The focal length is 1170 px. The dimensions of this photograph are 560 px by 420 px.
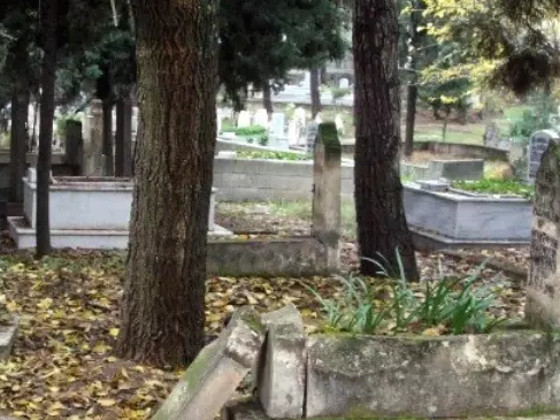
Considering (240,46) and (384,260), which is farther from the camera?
(240,46)

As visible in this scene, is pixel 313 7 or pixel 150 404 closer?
pixel 150 404

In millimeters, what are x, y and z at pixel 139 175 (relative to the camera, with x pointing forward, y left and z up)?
(7842, 945, 232)

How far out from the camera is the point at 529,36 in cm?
1338

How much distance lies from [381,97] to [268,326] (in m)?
5.58

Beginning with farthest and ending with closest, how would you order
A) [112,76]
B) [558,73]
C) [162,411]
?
[112,76] > [558,73] > [162,411]

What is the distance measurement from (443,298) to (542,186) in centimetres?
85

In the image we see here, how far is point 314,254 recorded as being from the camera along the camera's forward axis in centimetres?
1190

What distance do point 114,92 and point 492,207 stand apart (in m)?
6.63

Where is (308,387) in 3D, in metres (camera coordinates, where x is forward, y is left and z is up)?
(6.27, -0.15, -0.94)

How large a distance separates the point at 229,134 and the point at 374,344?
31.0 m

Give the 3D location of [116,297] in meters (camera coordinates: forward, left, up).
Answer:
(10.53, 1.48, -0.79)

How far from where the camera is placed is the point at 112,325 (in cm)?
924

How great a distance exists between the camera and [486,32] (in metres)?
13.2

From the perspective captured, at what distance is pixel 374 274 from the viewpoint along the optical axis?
11688 millimetres

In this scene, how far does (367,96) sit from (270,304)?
96.7 inches

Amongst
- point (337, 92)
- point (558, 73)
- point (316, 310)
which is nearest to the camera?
point (316, 310)

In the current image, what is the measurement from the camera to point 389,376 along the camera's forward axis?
6.36 meters

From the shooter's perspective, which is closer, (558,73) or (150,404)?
(150,404)

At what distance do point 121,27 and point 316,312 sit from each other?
8.26 metres

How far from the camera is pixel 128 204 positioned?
14135 mm

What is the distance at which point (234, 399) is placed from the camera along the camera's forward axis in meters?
6.65

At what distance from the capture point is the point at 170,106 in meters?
7.66
